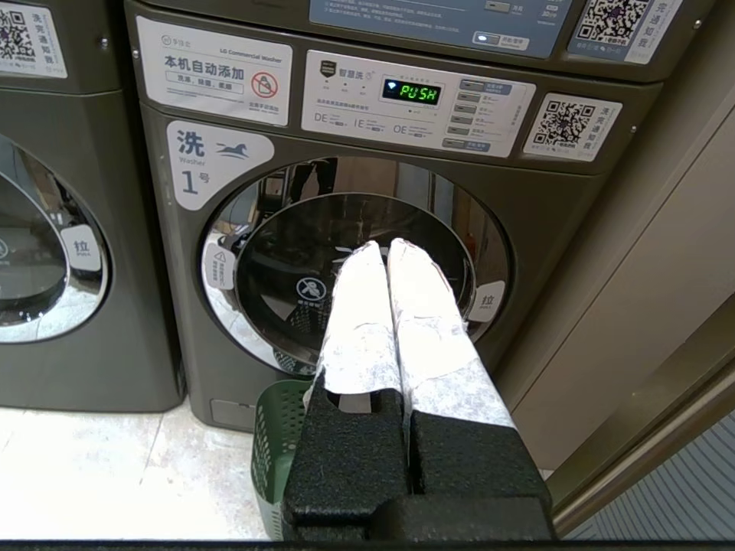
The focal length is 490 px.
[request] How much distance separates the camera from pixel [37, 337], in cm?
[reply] 97.7
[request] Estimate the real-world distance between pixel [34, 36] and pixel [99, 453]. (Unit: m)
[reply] 0.936
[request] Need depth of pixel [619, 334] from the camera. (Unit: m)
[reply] 0.926
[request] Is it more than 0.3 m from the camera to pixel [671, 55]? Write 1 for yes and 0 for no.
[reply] 1
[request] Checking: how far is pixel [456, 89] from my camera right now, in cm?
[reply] 61.2
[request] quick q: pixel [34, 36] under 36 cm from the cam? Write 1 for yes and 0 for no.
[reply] 0
